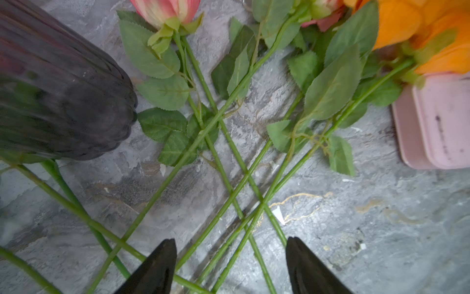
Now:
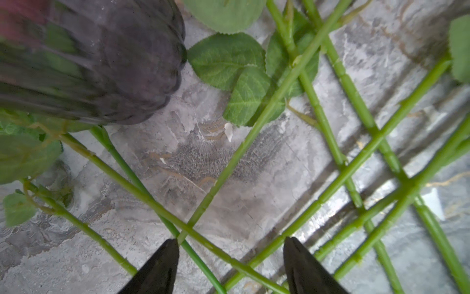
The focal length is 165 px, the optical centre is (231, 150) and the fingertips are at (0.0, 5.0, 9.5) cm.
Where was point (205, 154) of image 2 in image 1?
[143, 185]
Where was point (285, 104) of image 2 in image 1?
[198, 154]
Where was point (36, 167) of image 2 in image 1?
out of view
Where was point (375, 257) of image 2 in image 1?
[253, 254]
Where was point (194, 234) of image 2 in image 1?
[127, 247]
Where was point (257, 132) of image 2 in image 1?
[179, 170]
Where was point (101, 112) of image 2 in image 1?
[55, 149]
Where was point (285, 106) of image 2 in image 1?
[198, 155]
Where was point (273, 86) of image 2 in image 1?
[190, 143]
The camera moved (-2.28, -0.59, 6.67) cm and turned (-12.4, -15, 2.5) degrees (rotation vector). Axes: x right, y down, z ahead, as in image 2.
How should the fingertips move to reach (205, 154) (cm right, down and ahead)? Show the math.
Match in image 1: (143, 185)
Lens distortion: small
Without the rotation = (143, 185) rotated by (12.4, 15, -2.5) degrees = (195, 150)
Shift in x = 195 - 205 = -10 px
Pixels from centre = 195 - 231 = -36 px
Depth = (focal length * move right - pixels from centre * move ahead) / shift = (165 * (-2.28) - (-36) * 6.67) / (-10) = (-376.2 - (-240.12)) / (-10) = -136.08 / (-10) = 13.6 cm
Right of the camera = (x - centre x) * depth / focal length = (205 - 231) * 13.6 / 165 = -2.1 cm
Down from the camera = (y - centre y) * depth / focal length = (154 - 150) * 13.6 / 165 = 0.3 cm
From the fingertips = (right, down, depth) - fingertips = (-2.1, 0.3, 13.6) - (0.0, 5.0, 9.5) = (-2.1, -4.7, 4.1) cm
If I closed now, would that point be between the fingertips? no
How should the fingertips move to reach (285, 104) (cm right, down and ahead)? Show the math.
Match in image 1: (198, 154)
Lens distortion: small
Without the rotation = (198, 154) rotated by (12.4, 15, -2.5) degrees = (241, 118)
Shift in x = 241 - 285 = -44 px
Pixels from centre = 241 - 231 = 10 px
Depth = (focal length * move right - pixels from centre * move ahead) / shift = (165 * (-2.28) - 10 * 6.67) / (-44) = (-376.2 - 66.7) / (-44) = -442.9 / (-44) = 10.1 cm
Right of the camera = (x - centre x) * depth / focal length = (285 - 231) * 10.1 / 165 = 3.3 cm
Down from the camera = (y - centre y) * depth / focal length = (104 - 150) * 10.1 / 165 = -2.8 cm
From the fingertips = (right, down, depth) - fingertips = (3.3, -2.8, 10.1) - (0.0, 5.0, 9.5) = (3.3, -7.8, 0.6) cm
If I closed now, would that point be between the fingertips? no
